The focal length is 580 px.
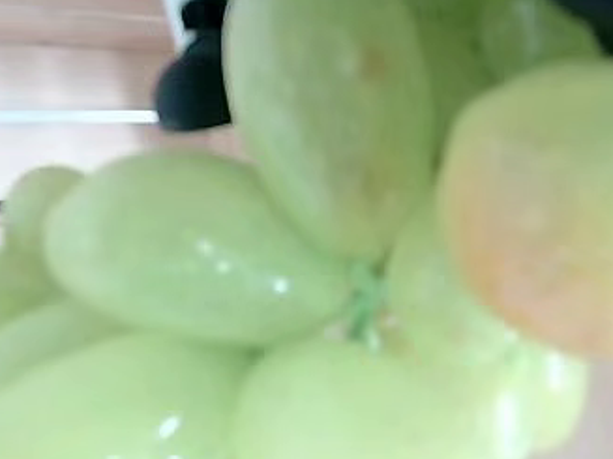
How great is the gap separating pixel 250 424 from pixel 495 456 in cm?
3.0

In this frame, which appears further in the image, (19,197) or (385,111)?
(19,197)

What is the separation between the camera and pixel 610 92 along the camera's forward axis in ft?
0.162

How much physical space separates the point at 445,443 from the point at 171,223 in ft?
0.129

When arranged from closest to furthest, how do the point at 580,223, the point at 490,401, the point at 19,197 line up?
the point at 580,223 → the point at 490,401 → the point at 19,197

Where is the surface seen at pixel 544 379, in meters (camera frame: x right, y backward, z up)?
(0.031, -0.072, -0.019)

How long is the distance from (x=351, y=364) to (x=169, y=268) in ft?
0.077

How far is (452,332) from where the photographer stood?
0.067 meters

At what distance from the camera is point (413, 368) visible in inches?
2.71

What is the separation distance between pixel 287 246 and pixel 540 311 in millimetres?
31

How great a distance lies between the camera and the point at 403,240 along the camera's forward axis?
0.069 meters

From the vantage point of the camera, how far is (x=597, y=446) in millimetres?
158

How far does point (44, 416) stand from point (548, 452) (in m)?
0.151

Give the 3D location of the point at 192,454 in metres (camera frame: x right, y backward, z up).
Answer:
(-0.013, -0.069, -0.026)

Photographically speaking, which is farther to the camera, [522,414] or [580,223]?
[522,414]

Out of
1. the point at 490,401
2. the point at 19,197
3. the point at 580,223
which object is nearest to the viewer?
the point at 580,223

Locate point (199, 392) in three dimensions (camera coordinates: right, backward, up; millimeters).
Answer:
(-12, -72, -19)

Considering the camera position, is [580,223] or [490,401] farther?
[490,401]

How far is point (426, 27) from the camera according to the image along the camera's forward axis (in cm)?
7.0

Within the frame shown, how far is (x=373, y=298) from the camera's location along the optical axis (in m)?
0.073

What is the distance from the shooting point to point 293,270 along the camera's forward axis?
0.070 meters

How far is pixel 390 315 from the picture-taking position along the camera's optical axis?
7.1 centimetres
